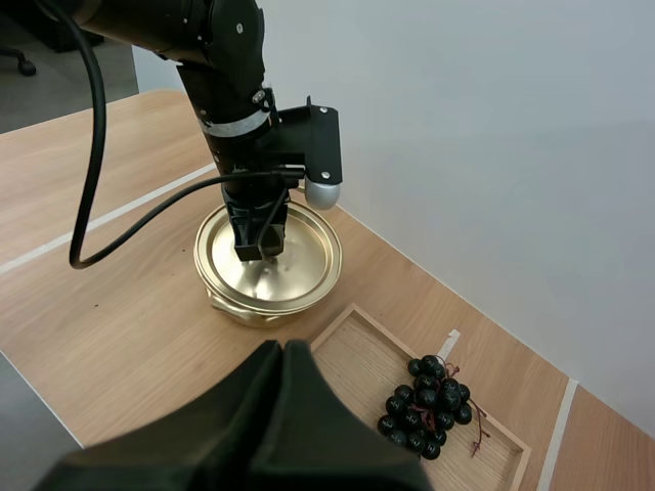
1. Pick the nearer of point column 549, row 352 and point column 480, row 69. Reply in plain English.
From the camera's viewpoint, the closer of point column 549, row 352 and point column 480, row 69 is point column 480, row 69.
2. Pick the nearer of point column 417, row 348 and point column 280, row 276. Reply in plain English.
From the camera's viewpoint, the closer of point column 417, row 348 and point column 280, row 276 is point column 280, row 276.
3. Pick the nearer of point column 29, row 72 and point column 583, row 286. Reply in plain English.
From the camera's viewpoint, the closer of point column 29, row 72 and point column 583, row 286 is point column 583, row 286.
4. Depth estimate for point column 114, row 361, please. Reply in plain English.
Point column 114, row 361 sits 0.410 m from the camera.
